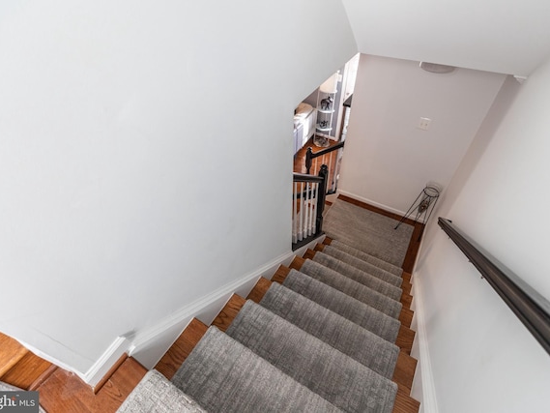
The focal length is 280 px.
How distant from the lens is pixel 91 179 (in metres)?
0.66

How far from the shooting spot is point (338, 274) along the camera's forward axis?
7.43ft

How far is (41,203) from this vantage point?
589mm

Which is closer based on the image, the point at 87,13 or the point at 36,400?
the point at 87,13

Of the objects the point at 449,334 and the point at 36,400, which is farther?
the point at 449,334

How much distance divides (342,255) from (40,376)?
8.11 ft

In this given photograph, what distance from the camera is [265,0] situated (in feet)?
3.09

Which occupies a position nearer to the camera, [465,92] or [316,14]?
[316,14]

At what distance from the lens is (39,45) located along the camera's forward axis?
484 millimetres

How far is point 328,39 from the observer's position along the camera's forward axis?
1455 millimetres

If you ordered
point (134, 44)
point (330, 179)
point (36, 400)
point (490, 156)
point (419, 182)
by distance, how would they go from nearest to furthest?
point (134, 44) < point (36, 400) < point (490, 156) < point (419, 182) < point (330, 179)

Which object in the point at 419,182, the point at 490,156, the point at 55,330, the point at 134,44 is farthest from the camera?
the point at 419,182

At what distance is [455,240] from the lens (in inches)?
60.2

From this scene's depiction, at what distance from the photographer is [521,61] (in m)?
1.57

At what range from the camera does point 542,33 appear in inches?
53.0

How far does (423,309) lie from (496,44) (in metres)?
1.67

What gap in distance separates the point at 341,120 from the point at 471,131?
3573mm

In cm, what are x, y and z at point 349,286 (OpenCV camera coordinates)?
(60, 64, 220)

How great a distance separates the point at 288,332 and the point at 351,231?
7.97ft

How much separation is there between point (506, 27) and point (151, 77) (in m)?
1.71

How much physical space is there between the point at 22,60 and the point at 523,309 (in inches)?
48.6

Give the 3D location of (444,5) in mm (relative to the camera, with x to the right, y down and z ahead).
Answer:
(837, -992, 1349)

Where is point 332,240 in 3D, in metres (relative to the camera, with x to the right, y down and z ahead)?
(0.71, 0.42, 3.41)
